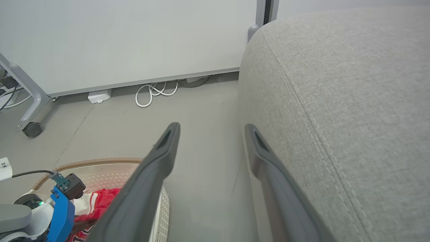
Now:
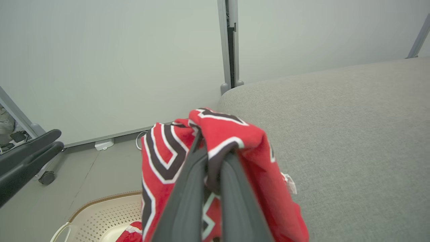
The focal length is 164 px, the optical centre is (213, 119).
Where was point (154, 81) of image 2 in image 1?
[158, 13]
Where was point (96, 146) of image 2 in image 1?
[90, 97]
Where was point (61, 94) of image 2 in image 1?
[39, 25]
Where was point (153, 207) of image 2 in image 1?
moved
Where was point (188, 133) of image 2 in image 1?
moved
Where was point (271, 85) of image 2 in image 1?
[347, 14]
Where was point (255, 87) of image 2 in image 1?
[319, 16]
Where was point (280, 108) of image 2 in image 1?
[385, 42]
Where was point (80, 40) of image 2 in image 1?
out of view
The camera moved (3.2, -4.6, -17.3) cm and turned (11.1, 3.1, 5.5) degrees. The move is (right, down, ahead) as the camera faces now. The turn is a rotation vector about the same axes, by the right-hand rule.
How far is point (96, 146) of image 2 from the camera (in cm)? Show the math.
In image 1: (90, 97)
Lens distortion: small
With the camera's turn undone = (90, 97) rotated by (-11.1, -3.1, -5.5) degrees = (75, 141)
Disparity in x = 75 − 96 = -21 px
Pixels from centre = 75 − 213 = -138 px
Depth = (focal length × move right − pixels from centre × move ahead) ÷ disparity = (164 × 3.2 − (-138) × (-17.3)) ÷ (-21) = (524.8 − 2387.4) ÷ (-21) = -1862.6 ÷ (-21) = 88.7 cm
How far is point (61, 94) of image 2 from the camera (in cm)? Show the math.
In image 1: (39, 25)
Lens distortion: too large to triangulate
Depth by eye ≈ 69.5 cm
